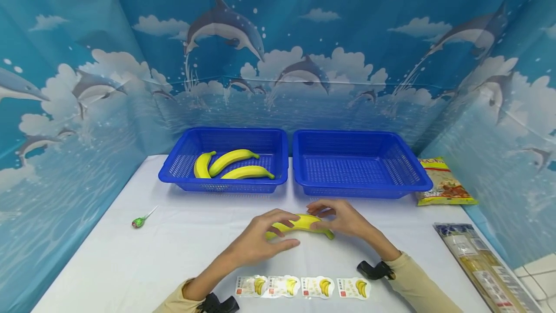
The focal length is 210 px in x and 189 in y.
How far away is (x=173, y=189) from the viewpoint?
644 mm

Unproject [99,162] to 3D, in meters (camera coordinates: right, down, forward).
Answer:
(-0.454, 0.018, 0.548)

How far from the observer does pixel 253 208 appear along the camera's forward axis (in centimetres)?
60.0

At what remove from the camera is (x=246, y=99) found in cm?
61.8

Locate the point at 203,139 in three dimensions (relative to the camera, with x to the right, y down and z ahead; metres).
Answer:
(-0.238, -0.065, 0.738)

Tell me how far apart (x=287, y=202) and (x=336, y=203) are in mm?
167

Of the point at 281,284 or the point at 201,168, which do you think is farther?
the point at 201,168

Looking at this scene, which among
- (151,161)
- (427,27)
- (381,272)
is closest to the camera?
(381,272)

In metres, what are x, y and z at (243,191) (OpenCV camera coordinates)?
(-0.081, 0.118, 0.629)

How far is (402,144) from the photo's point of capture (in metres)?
0.64

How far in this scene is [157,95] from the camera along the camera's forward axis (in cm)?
58.8

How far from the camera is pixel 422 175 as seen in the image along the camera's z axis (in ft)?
1.76

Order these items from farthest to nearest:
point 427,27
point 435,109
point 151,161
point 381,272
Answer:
point 151,161 → point 435,109 → point 427,27 → point 381,272

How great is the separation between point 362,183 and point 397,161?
0.14 m

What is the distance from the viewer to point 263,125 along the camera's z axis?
2.347 ft

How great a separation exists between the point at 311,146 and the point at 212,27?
0.48 meters

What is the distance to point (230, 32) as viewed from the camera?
48.7cm

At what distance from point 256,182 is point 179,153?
0.26 m

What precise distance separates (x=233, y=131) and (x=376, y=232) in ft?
1.82

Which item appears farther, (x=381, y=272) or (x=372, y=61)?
(x=372, y=61)

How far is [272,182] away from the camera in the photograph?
0.58m

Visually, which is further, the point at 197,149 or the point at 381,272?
the point at 197,149

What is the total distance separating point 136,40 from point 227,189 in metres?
0.48
